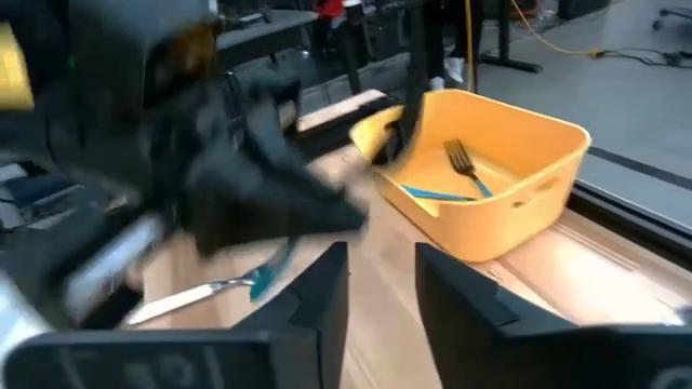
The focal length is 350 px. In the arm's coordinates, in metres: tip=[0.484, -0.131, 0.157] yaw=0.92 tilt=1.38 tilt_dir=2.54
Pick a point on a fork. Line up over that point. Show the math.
Fork: pixel (462, 165)
Going straight down, the gripper lands: below the image
Error right in the image: about 0.087 m
Error up in the image: about 0.289 m
Image right, in the arm's axes = (cos(yaw), sin(yaw)) = (cos(0.92), sin(0.92)) = (0.606, 0.796)
Image up, in the arm's axes = (-sin(yaw), cos(yaw)) = (-0.796, 0.606)
Move = error right * image right + error up * image up = 0.087 * (0.606, 0.796) + 0.289 * (-0.796, 0.606) = (-0.177, 0.244) m
Target = tip + move = (0.484, -0.131) + (-0.177, 0.244) = (0.307, 0.113) m
Distance to move = sqrt((-0.177)^2 + 0.244^2) = 0.301 m
Lined up already (within 0.02 m)? 0.301 >= 0.02, so no
